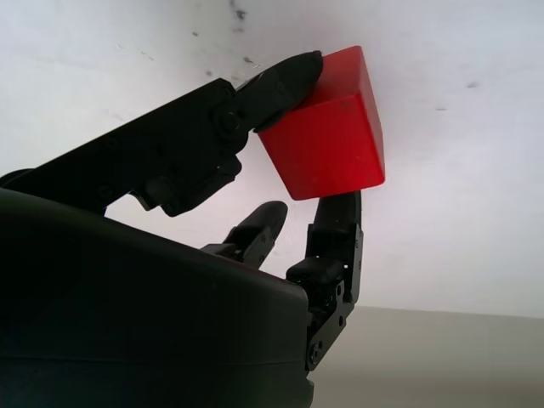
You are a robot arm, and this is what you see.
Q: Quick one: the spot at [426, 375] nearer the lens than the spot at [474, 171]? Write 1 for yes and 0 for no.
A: 0
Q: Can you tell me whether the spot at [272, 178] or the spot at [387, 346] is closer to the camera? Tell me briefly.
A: the spot at [272, 178]
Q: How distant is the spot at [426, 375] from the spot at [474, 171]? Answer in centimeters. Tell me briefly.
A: Somewhere around 61.3 cm.
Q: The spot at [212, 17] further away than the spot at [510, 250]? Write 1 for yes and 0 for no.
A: 0
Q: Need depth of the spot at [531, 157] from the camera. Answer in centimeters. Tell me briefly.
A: 27.9 cm.
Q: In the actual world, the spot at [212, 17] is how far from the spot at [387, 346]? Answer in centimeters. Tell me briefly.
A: I get 74.3 cm.
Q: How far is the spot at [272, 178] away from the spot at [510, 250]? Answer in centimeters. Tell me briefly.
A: ~32.0 cm
